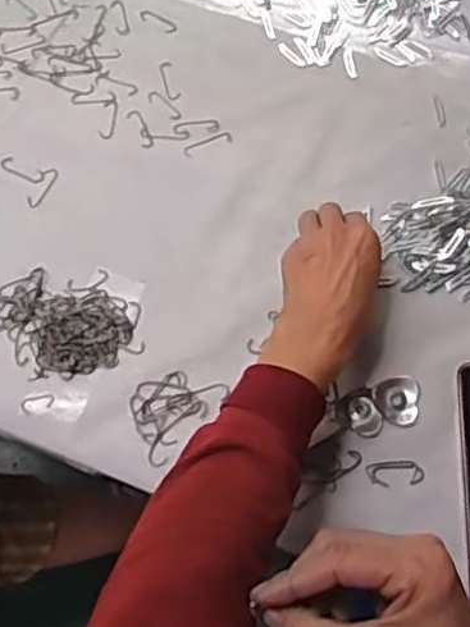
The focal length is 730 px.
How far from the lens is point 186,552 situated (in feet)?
1.239

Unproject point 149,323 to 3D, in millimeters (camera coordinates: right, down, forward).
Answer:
(-65, 6, 576)

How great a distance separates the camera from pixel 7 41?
27.59 inches

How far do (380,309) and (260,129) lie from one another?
19.6 cm

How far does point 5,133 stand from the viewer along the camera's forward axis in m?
0.663

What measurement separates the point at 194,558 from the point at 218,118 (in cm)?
39.5

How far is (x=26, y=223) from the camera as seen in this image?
62.8 cm

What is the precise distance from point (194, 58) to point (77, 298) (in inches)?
9.95

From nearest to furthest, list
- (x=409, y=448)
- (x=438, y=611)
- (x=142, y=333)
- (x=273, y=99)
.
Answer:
(x=438, y=611)
(x=409, y=448)
(x=142, y=333)
(x=273, y=99)

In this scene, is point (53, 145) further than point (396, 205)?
Yes

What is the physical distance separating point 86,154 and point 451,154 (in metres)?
0.317

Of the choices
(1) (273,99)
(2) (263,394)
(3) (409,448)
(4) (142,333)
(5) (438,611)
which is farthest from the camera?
(1) (273,99)

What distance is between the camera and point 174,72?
665mm

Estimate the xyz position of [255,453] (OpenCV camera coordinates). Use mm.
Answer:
(12, 77, 416)

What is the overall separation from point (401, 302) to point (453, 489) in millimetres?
141

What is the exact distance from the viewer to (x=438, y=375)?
52.6 cm

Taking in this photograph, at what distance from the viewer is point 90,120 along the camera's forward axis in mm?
655

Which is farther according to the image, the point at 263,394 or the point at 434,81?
the point at 434,81

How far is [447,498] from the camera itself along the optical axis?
0.496 m

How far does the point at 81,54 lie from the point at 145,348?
305 mm

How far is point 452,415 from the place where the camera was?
1.687 feet

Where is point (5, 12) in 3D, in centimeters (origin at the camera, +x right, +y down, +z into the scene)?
(-22.3, -29.6, 71.5)

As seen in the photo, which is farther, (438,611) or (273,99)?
(273,99)
